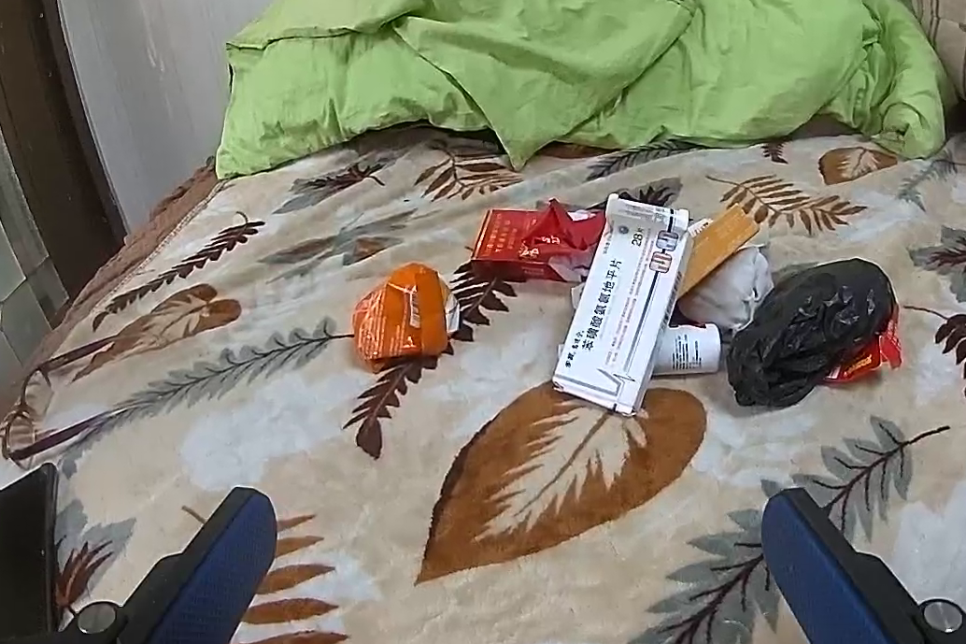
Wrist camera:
Not the length, the width: how wide is the crumpled orange wrapper? Tell me briefly.
roughly 6.4 cm
If I'm looking through this camera, how far away is the red carton? Tell me briefly.
It's 42.8 cm away.
What depth would a depth sensor at the camera report for the leaf-patterned blanket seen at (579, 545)? Tell me briefly.
Looks like 25.0 cm.
The green quilt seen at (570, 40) and the white medicine box: which is further from the camera? Tell me briefly.
The green quilt lies farther out.
nearer the camera? the crumpled orange wrapper or the black plastic bag
Tell me briefly.
The black plastic bag is closest.
